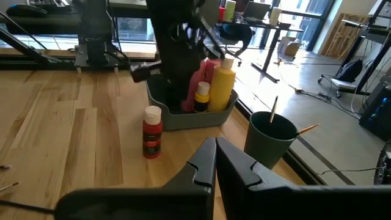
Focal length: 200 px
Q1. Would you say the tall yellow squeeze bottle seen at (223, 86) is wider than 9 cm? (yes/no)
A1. no

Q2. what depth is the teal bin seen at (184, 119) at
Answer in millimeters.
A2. Estimated at 427 mm.

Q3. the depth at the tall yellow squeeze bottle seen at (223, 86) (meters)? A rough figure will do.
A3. 0.43 m or so.

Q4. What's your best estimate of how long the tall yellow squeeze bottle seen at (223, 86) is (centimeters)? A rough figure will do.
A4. around 12 cm

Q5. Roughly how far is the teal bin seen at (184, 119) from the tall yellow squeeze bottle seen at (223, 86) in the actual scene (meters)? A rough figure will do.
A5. 0.11 m

